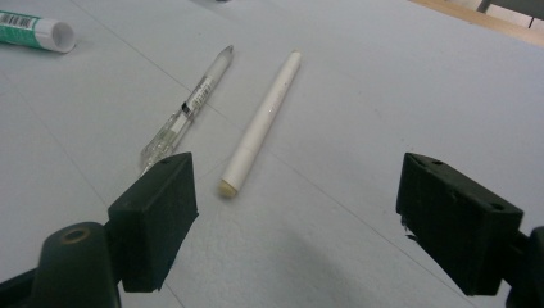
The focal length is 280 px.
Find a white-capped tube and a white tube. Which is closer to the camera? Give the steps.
White-capped tube: at (27, 30), depth ~ 22.2 cm
White tube: at (240, 163), depth ~ 16.3 cm
Compare the depths: 16.3 < 22.2
Closer to the camera: white tube
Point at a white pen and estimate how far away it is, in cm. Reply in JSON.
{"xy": [159, 149], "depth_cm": 16.9}
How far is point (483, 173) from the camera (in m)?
0.18
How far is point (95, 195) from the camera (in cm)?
15.7
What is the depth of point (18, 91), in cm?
20.7
